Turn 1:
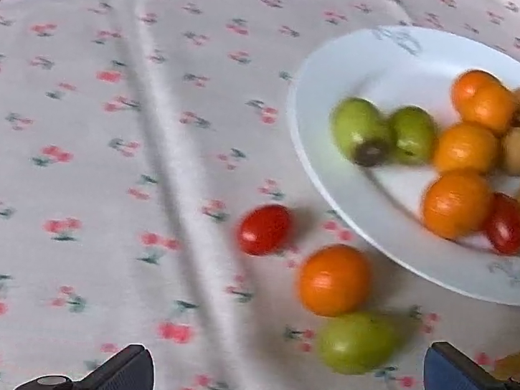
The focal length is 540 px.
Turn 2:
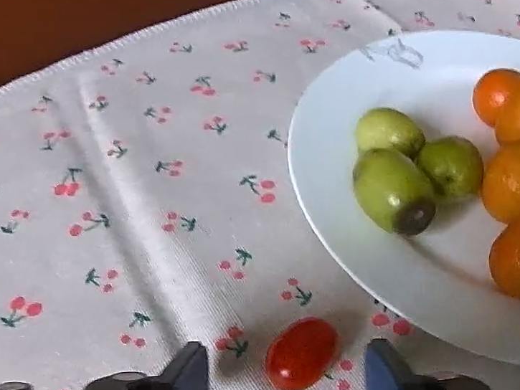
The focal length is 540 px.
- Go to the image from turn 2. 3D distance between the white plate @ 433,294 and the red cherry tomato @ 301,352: 51 millimeters
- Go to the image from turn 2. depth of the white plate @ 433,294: 179 millimeters
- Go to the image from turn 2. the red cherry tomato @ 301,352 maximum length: 27 millimeters
